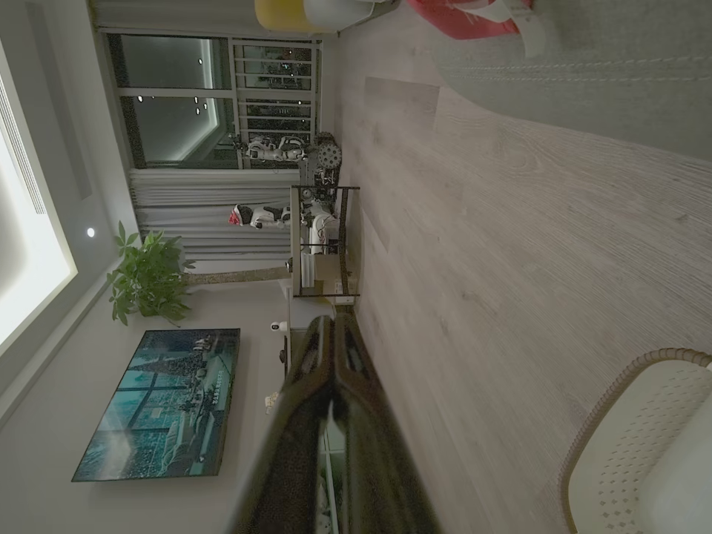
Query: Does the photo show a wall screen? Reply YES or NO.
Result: YES
